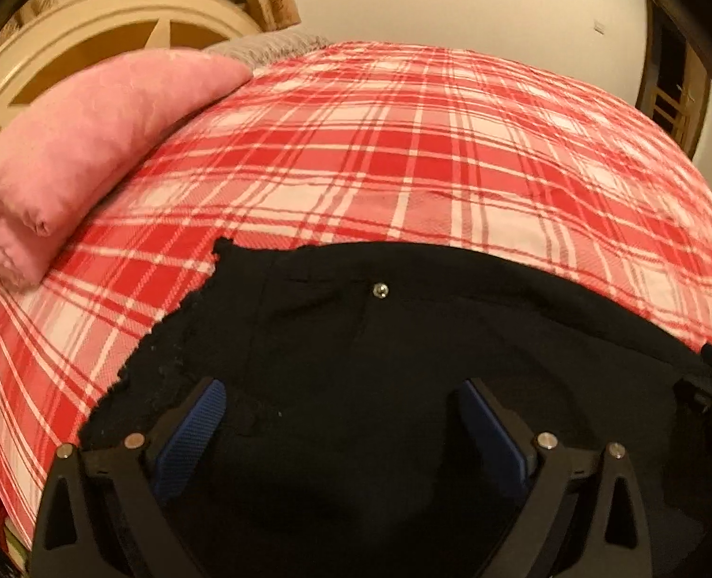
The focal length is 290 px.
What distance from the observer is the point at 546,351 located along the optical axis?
4.60 inches

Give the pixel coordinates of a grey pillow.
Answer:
(273, 46)

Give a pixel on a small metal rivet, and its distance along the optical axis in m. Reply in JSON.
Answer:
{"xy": [379, 289], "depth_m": 0.138}

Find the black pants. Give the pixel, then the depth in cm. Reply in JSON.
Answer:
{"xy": [395, 355], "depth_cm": 12.0}

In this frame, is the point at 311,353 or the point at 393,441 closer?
the point at 393,441

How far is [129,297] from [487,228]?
25.3 centimetres

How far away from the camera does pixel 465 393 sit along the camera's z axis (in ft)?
0.337

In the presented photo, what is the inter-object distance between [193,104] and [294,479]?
1.662 ft

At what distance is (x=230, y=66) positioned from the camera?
1.317 ft

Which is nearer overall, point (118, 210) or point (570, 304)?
point (570, 304)

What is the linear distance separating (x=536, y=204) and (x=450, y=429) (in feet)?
0.603

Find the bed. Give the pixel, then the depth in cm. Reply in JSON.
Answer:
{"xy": [419, 166], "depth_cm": 22.0}

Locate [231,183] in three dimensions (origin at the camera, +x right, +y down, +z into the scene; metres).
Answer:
(-0.109, -0.094, 0.227)

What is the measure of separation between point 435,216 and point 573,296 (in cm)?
10.2

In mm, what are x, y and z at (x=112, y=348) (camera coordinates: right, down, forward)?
(-159, 38, 136)

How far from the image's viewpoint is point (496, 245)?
0.544 ft

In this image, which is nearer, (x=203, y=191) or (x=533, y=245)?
(x=533, y=245)

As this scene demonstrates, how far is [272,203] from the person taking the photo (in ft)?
0.666

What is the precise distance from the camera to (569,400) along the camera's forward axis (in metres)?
0.101

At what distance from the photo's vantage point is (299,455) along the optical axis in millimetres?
94

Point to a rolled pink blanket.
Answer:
(89, 152)

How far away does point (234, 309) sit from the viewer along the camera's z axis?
13.1 cm
